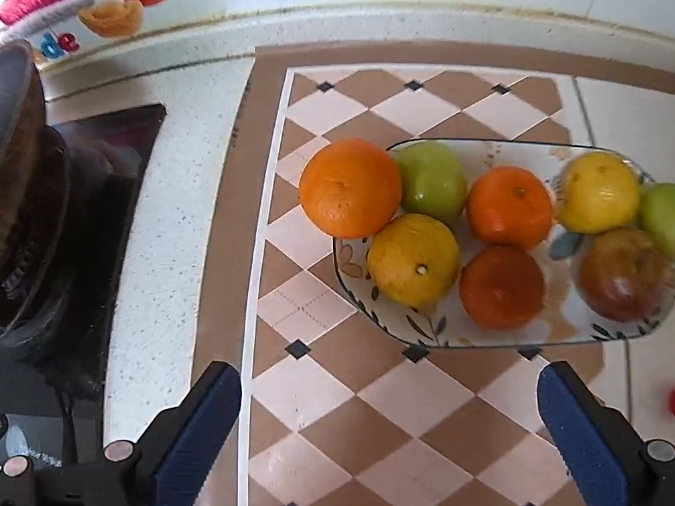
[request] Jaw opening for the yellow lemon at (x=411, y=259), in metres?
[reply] 0.057 metres.
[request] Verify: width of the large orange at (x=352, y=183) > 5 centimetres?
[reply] Yes.
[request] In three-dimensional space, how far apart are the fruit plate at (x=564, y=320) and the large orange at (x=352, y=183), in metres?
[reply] 0.176 metres.
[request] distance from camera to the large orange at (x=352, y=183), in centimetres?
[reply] 24.1 centimetres.
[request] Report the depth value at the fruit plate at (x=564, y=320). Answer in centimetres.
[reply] 27.4 centimetres.
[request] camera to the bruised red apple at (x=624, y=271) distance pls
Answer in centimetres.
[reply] 23.4 centimetres.
